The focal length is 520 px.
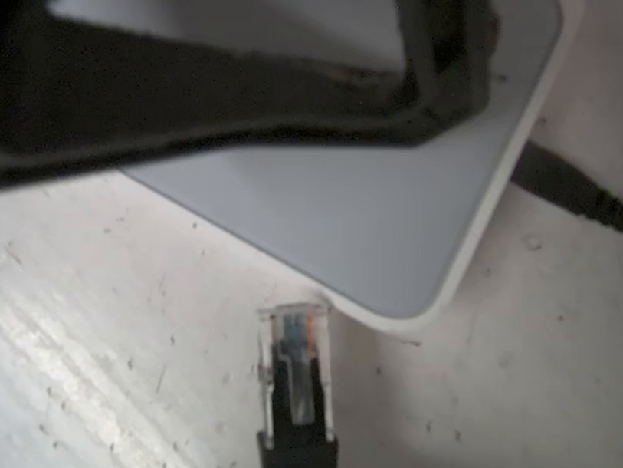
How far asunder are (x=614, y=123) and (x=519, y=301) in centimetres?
4.2

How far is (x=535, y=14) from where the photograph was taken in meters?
0.095

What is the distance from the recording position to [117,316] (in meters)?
0.112

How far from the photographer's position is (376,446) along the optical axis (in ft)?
0.366

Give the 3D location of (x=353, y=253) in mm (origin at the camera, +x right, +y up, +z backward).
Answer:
(7, -3, -93)

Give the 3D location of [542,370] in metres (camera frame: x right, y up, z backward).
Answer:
(0.049, -0.027, -0.112)

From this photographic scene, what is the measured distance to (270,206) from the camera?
0.305 ft

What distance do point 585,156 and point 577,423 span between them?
5.4 centimetres

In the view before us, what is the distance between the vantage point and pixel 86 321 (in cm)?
11.2

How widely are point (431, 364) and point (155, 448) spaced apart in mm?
62

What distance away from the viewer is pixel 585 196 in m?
0.112

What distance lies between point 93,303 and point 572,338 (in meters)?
0.104

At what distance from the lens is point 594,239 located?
0.113 meters

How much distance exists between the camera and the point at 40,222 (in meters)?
0.113

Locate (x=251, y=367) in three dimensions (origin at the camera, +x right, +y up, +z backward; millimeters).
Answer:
(-13, -27, -112)

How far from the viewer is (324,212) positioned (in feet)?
0.306

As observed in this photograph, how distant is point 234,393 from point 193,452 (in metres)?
0.015

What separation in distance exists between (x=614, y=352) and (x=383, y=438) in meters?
0.052
